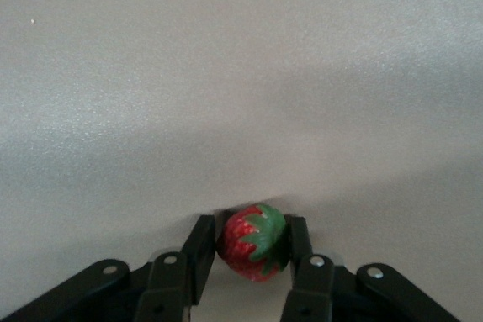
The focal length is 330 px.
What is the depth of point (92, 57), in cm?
15.2
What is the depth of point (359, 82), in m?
0.15
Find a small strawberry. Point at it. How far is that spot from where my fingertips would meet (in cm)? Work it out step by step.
Where the fingertips would meet: pixel (251, 247), depth ≈ 16.4 cm
Small strawberry: pixel (254, 243), depth ≈ 13.6 cm
Forward = object depth - fingertip depth = 13.6 - 16.4 = -2.8 cm
Right of the fingertips ≈ 0.3 cm
Down from the fingertips ≈ -1.2 cm
Distance = √(forward² + right² + down²) = √((-2.8)² + 0.3² + (-1.2)²) = 3.1 cm
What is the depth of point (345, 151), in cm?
15.5
